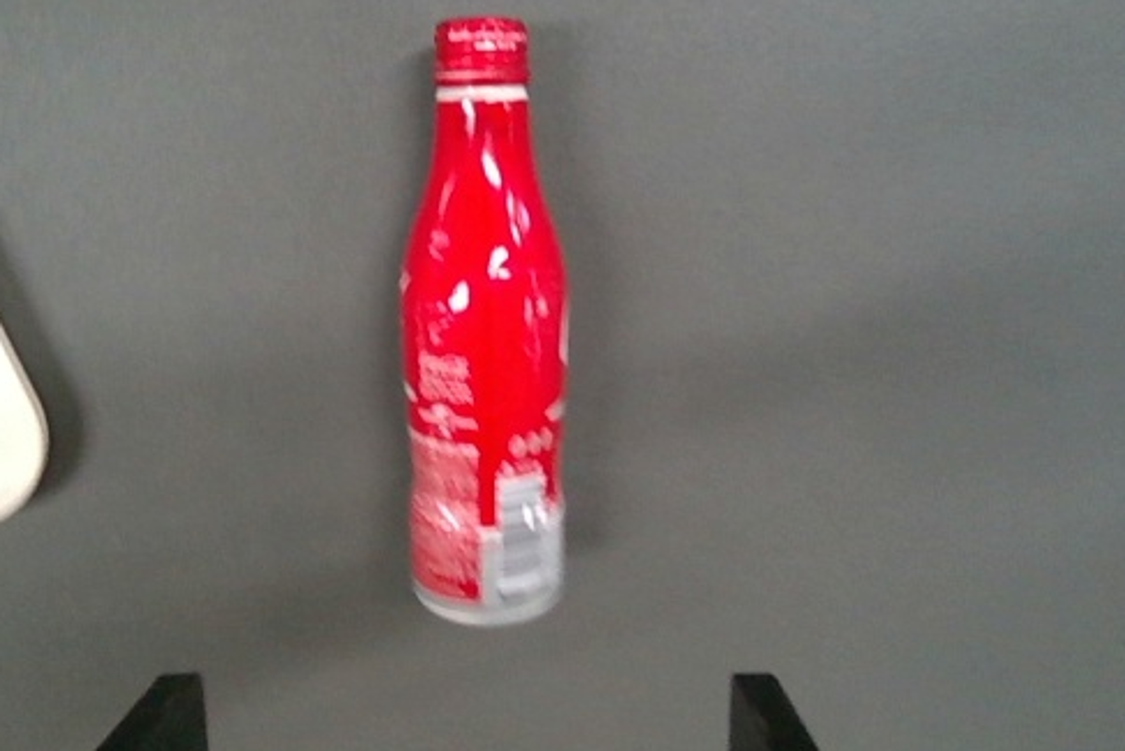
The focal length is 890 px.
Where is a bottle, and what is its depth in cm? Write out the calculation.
Location: (486, 315)
Edges: (473, 17), (497, 624)
Apparent span = sqrt((497 - 473)^2 + (624 - 17)^2) = 607 px
True span ≈ 18.7 cm
Depth = focal length * true span / apparent span = 890 * 18.7 / 607 = 27.4 cm
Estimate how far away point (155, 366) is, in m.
0.30
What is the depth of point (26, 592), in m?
0.33
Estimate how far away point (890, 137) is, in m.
0.30
